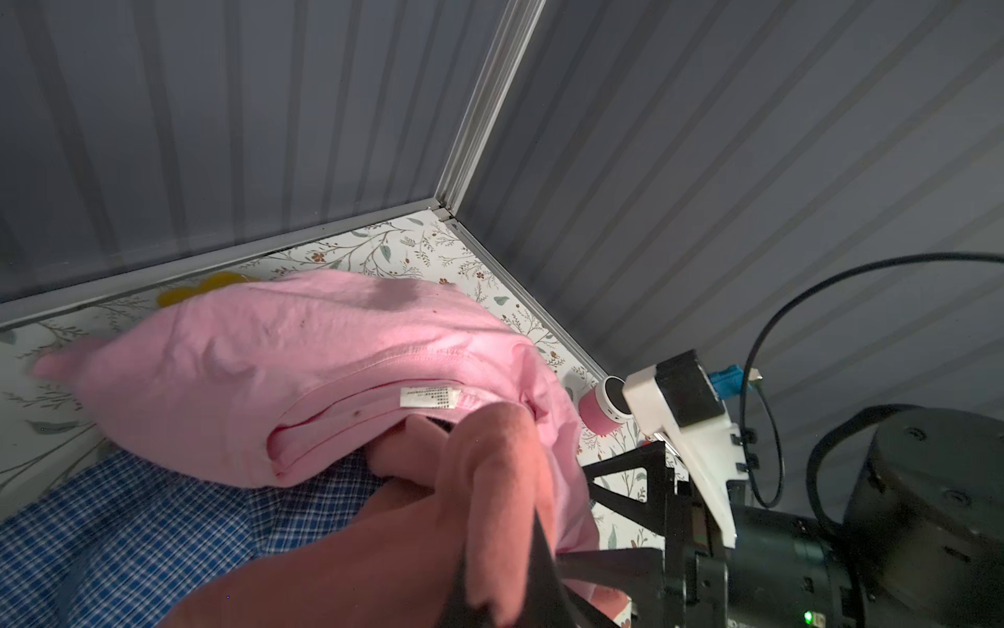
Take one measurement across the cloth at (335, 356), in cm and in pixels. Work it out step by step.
Physical span ≈ 16.4 cm
Opposite edges: (312, 476), (352, 273)
Span in the image = √((352 - 312)² + (476 - 273)²) = 207 px
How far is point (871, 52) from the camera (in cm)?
35.3
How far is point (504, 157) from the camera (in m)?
0.62
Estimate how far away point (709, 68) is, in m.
0.42
